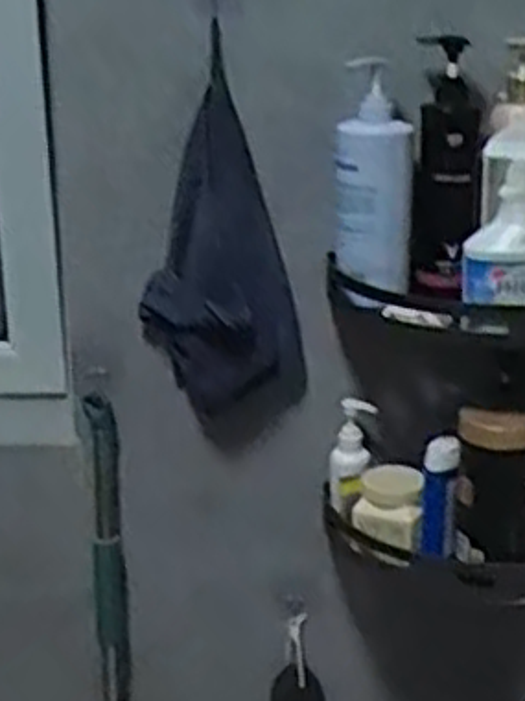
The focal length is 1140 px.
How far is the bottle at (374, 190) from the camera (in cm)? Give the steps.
Edges: (375, 56), (371, 286)
Real span ≈ 22.7 cm
Span in pixels = sqrt((375 - 371)^2 + (286 - 56)^2) = 230 px
Distance from the camera = focal length * real span / span in pixels = 1140 * 22.7 / 230 = 112.5 cm
